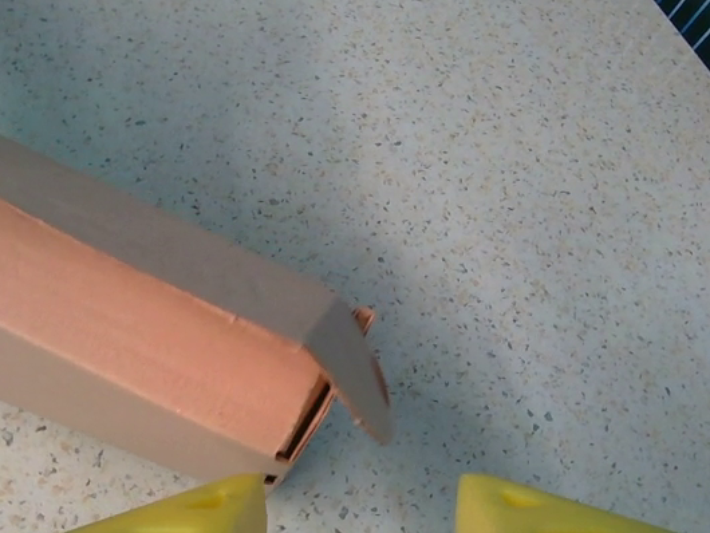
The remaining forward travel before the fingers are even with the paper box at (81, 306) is 0.03m.
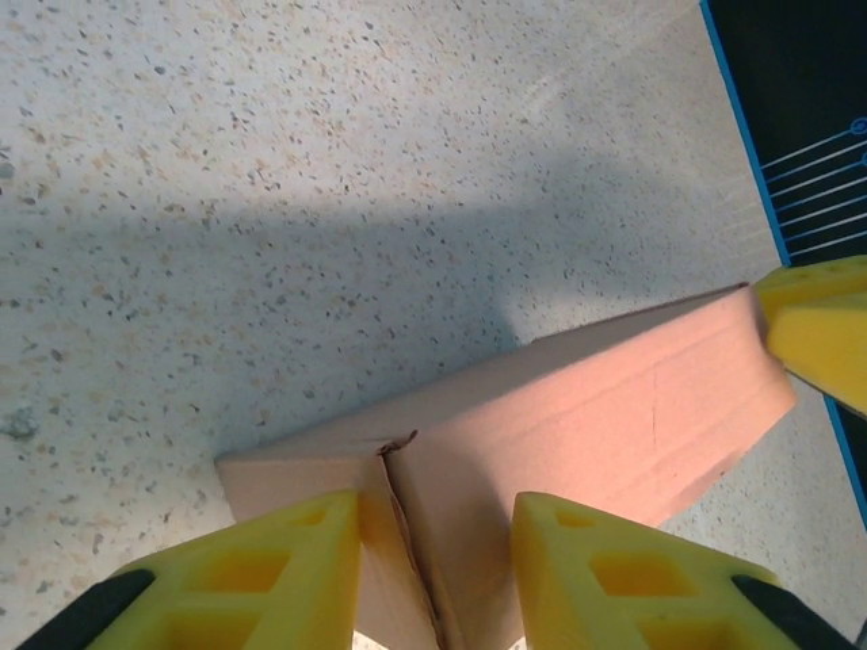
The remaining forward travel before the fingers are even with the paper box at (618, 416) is 0.03m.
